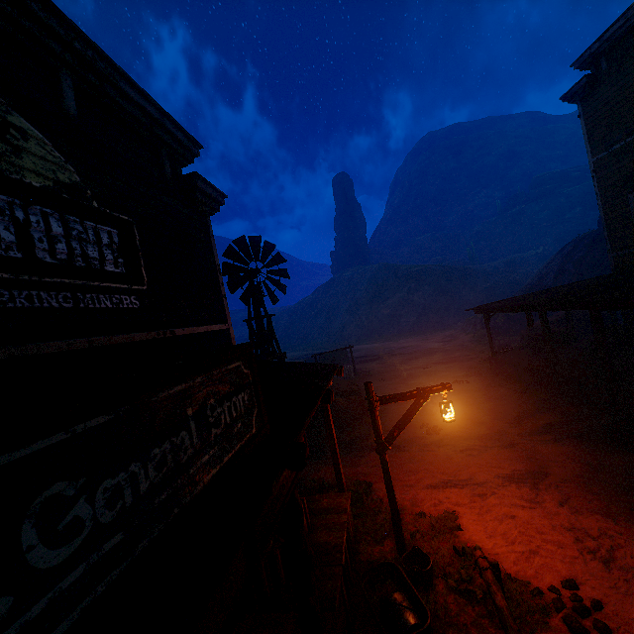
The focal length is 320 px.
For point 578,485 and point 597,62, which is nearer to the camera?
point 578,485

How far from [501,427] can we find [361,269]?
2370 inches

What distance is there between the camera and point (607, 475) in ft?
23.6

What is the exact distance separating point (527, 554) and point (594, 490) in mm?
2605

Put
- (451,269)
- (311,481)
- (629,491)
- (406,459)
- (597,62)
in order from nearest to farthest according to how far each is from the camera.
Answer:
(629,491)
(311,481)
(406,459)
(597,62)
(451,269)

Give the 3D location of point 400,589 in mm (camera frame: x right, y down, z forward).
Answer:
(1411, 4601, 5344)

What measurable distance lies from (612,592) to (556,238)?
6874cm

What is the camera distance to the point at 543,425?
33.6 feet

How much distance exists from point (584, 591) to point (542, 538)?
1.12 metres

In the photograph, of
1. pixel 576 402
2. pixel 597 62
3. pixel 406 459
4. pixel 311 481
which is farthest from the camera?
pixel 597 62

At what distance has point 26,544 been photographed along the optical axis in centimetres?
101

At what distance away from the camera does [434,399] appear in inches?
586

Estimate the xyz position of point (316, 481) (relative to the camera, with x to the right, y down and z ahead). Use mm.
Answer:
(-14, 4667, 8969)

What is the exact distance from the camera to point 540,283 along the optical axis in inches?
1255

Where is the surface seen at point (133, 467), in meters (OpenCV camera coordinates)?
(-0.85, 0.70, 1.47)

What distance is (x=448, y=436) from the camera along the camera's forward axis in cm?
1082

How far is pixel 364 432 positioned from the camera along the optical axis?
12398 millimetres

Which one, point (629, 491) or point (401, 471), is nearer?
point (629, 491)

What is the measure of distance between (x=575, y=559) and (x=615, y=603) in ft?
2.75

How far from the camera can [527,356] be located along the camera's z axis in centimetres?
1564

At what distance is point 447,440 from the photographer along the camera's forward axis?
10.5 m

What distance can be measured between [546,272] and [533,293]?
885 inches
